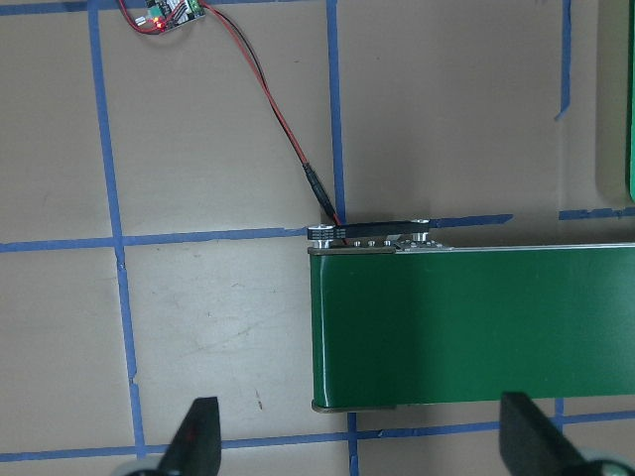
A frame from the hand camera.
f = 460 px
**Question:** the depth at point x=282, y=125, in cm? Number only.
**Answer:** 48.6

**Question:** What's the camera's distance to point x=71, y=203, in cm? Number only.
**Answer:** 49.0

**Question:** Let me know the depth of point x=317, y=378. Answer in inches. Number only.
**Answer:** 17.6

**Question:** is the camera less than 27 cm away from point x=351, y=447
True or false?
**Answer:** False

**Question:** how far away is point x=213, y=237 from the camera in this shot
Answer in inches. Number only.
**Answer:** 19.7

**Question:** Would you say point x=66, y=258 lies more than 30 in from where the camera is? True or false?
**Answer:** False

